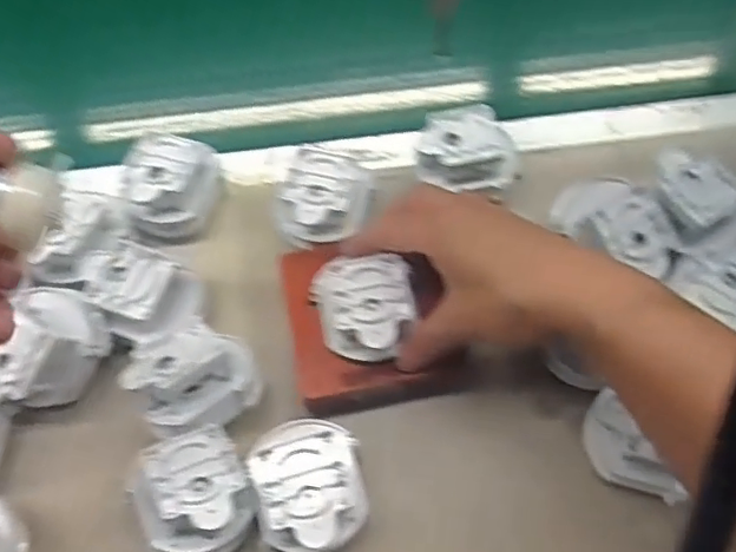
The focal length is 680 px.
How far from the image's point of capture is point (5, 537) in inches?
14.23

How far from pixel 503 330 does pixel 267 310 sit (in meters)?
0.18

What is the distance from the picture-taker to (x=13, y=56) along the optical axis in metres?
0.91

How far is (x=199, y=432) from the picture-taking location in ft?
1.21

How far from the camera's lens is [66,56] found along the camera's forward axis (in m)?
0.93

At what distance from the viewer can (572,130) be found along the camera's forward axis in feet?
1.68

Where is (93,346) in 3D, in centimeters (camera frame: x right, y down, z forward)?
(-16.2, 4.2, 40.2)

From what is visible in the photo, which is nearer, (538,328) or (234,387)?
(538,328)

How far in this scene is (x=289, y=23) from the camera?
107.6 cm

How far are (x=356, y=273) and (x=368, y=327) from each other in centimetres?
3.4

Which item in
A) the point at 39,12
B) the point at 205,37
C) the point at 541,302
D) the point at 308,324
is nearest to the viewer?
the point at 541,302

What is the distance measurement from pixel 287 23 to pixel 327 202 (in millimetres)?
744

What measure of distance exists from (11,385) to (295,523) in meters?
0.18

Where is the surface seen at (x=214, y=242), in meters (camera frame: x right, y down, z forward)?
(-0.103, -0.022, 0.454)

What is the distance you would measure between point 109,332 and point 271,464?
13.7cm

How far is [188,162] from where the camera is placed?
44.8 cm

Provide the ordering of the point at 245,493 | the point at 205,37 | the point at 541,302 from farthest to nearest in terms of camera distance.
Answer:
the point at 205,37 > the point at 245,493 > the point at 541,302

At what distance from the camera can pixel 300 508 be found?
34.6 centimetres

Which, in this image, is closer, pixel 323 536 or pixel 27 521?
pixel 323 536

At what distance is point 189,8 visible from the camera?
3.327 ft

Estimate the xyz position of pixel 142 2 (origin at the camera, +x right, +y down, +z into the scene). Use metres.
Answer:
(-0.313, -0.378, 0.939)

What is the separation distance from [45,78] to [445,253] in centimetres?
82.6

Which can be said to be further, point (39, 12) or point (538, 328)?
point (39, 12)
